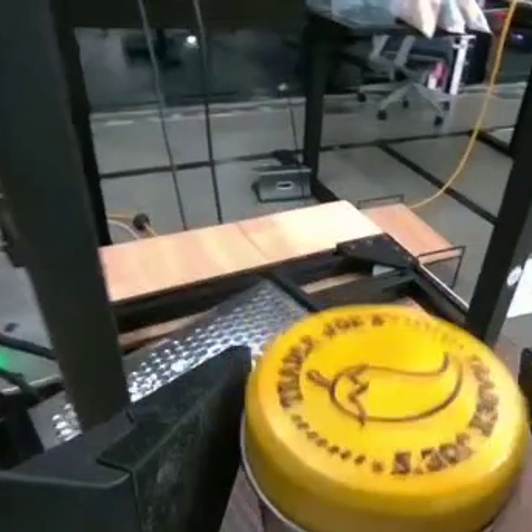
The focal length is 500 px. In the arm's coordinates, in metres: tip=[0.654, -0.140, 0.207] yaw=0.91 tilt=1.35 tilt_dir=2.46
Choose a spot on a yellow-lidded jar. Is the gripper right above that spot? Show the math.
Yellow-lidded jar: pixel (388, 411)
Spot straight below the gripper: (391, 366)
Error right in the image: about -0.004 m
Error up in the image: about -0.026 m
Image right, in the arm's axes = (cos(yaw), sin(yaw)) = (cos(0.91), sin(0.91)) = (0.614, 0.790)
Image up, in the arm's axes = (-sin(yaw), cos(yaw)) = (-0.790, 0.614)
Move = error right * image right + error up * image up = -0.004 * (0.614, 0.790) + (-0.026) * (-0.790, 0.614) = (0.018, -0.019) m
New position = tip + move = (0.654, -0.140) + (0.018, -0.019) = (0.672, -0.159) m
Length of the move = sqrt(0.018^2 + (-0.019)^2) = 0.026 m
Lined up (within 0.02 m)? 0.026 >= 0.02, so no
